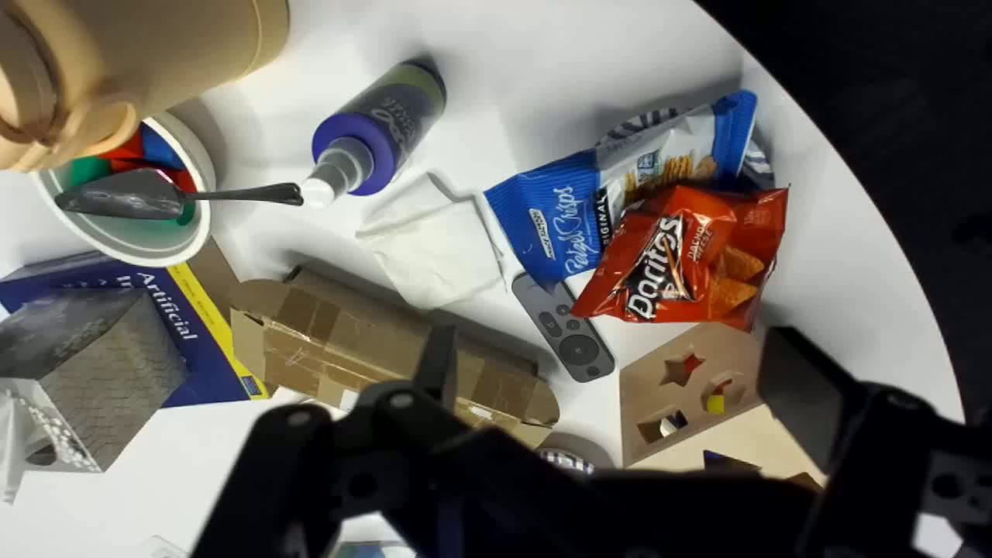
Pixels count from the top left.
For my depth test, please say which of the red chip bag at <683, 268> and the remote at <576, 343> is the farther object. The remote.
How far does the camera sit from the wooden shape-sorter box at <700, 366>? 48.7 centimetres.
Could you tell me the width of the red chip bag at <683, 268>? 12.0 centimetres.
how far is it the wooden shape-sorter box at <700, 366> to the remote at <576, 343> 11.8 centimetres.
